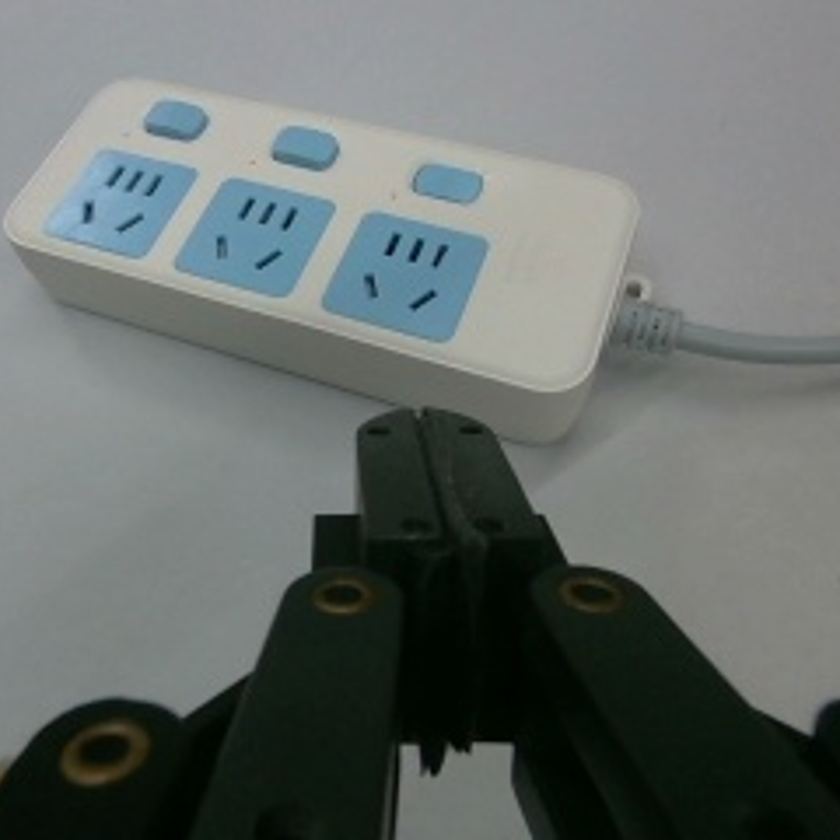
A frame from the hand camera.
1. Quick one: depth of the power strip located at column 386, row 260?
0.196 m
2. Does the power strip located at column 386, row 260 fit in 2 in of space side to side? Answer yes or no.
No
